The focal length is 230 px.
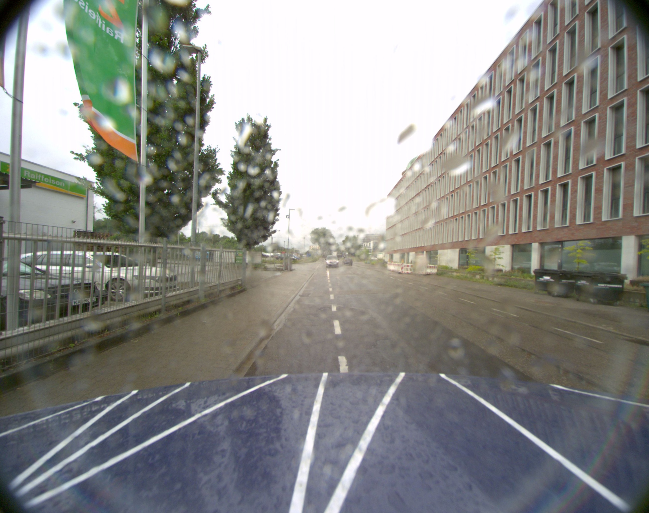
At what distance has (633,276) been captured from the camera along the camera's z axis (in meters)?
11.4

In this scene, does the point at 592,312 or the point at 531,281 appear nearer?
the point at 592,312

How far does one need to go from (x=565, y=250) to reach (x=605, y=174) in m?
4.81

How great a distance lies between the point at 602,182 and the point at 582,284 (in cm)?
776

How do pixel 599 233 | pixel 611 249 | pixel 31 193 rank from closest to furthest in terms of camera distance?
pixel 599 233
pixel 611 249
pixel 31 193

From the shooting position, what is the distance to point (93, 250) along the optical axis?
3442 mm

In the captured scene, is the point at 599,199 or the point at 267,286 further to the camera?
the point at 599,199

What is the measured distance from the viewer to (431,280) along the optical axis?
2059 cm

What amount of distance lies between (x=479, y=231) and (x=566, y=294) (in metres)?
15.0

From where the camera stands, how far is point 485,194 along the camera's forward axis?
23.4 metres

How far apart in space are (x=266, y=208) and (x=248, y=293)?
13.3 metres

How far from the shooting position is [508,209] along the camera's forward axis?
19.9 m

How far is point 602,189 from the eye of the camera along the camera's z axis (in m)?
12.9

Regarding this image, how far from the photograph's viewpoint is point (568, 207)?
15.3m

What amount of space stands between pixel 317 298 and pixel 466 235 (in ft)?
79.8

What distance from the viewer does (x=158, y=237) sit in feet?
33.9

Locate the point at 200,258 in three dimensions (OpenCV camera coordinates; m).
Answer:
(-3.51, -0.02, 6.38)

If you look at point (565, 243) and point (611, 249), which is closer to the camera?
point (565, 243)

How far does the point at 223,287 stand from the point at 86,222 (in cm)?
2554

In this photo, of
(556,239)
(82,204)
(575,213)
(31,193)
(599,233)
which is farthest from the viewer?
(82,204)

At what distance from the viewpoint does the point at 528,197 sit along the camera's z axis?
58.8ft

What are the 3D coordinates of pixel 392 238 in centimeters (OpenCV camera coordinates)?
(1865, -581, 6365)

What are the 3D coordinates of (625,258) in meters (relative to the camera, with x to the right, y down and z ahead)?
(15.38, -0.04, 11.71)
